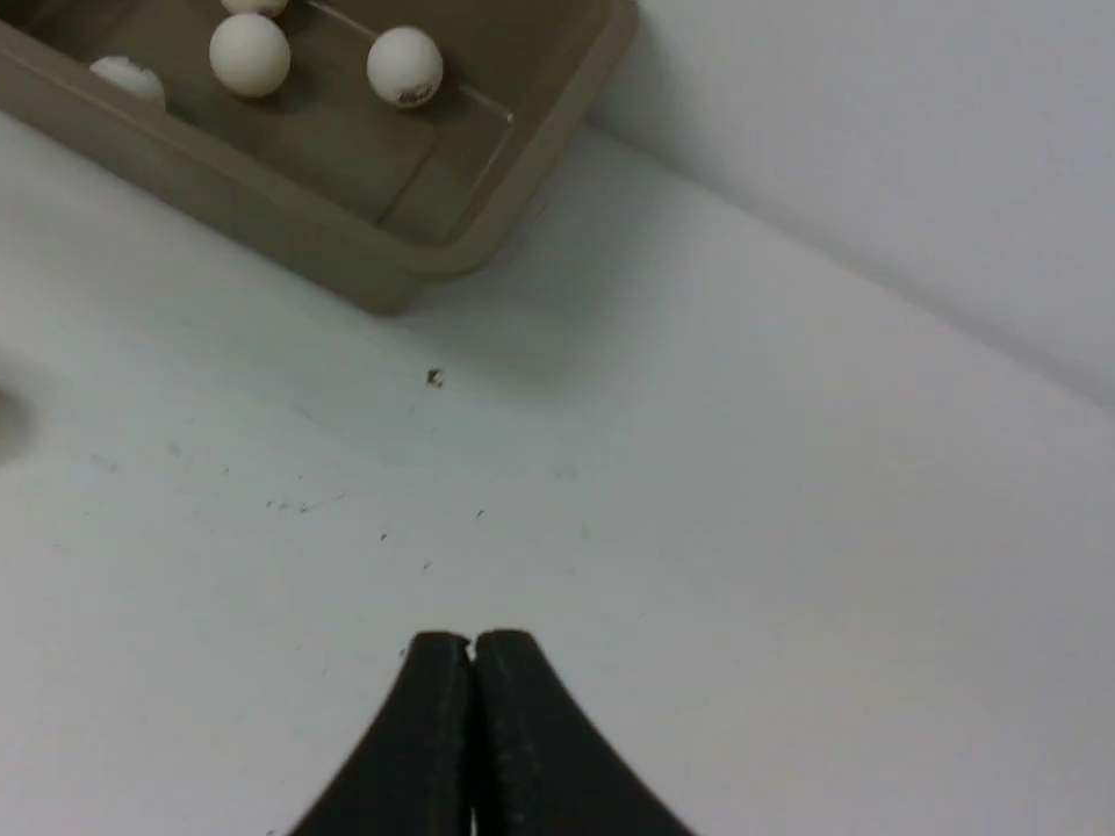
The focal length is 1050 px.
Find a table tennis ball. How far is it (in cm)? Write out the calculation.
Position in the image: (246, 48)
Edges: (209, 55), (290, 55)
Size in the image = 290 - 209 = 81 px
Real size ≈ 4.0 cm
Depth = focal length * real size / size in the image = 1050 * 4.0 / 81 = 51.9 cm
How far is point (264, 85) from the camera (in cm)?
53.4
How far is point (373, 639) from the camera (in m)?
0.44
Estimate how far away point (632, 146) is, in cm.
61.4
